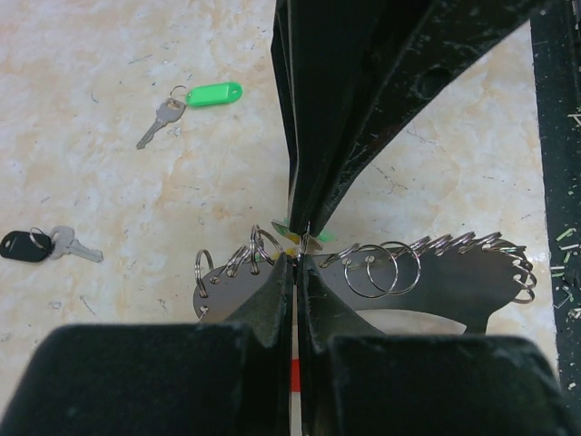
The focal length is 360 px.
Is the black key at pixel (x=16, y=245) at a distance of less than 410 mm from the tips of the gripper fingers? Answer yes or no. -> yes
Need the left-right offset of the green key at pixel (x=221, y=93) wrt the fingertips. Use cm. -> That's 6.3 cm left.
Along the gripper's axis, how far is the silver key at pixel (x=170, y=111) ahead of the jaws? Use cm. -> Around 17.8 cm to go.
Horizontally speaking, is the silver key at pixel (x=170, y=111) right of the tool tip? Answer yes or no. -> no
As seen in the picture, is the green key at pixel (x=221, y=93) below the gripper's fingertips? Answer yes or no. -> No.
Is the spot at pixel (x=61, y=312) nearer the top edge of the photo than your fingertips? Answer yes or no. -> No.
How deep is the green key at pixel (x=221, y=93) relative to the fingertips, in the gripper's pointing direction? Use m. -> That'd be 0.183 m.
